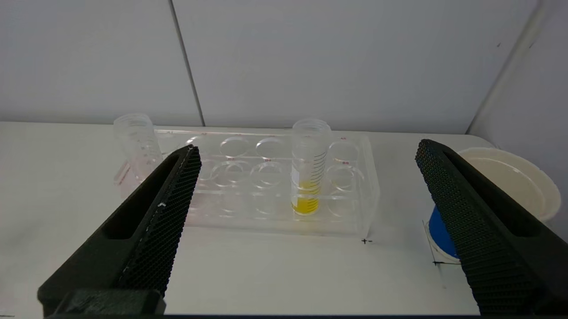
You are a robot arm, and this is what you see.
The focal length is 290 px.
**In this image, is the spot at 273,35 over 20 centimetres away from the camera? (yes/no)**
Yes

**How far does the camera sit from the yellow tube seen at 306,195? Round it. Don't use digits.**
Twenty-five centimetres

**what is distance between the spot at 483,240 and the yellow tube seen at 306,195
Round it. Don't use digits.**
Seventeen centimetres

**Find the depth of the spot at 483,240. Round it. Don't use digits.**
Eight centimetres

**From the camera, how far is the spot at 384,158? Round it. Don't use digits.**
Thirty-eight centimetres

